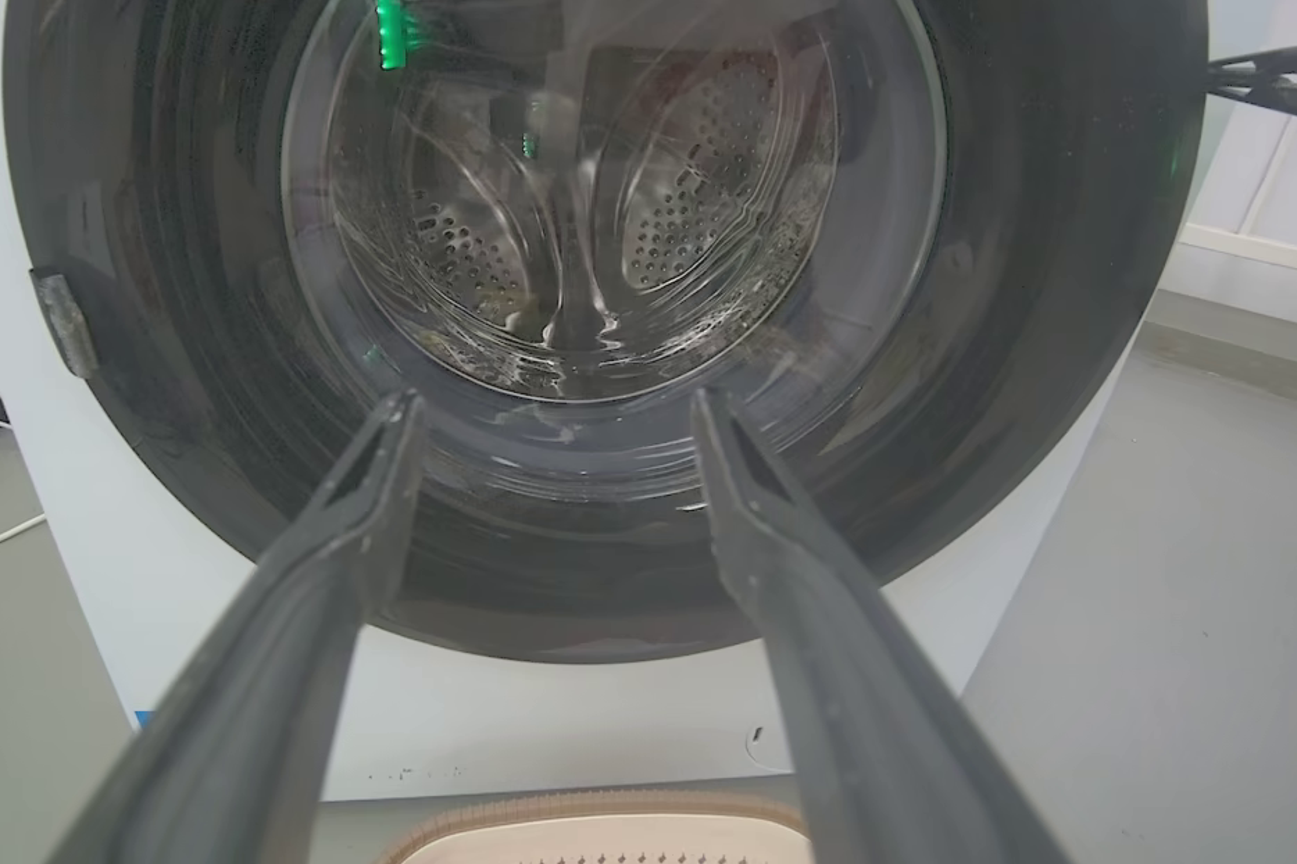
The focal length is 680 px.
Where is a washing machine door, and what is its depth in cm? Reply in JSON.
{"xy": [147, 238], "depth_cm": 28.2}
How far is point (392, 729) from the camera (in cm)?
47.5
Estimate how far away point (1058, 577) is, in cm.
81.4
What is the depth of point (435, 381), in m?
0.393
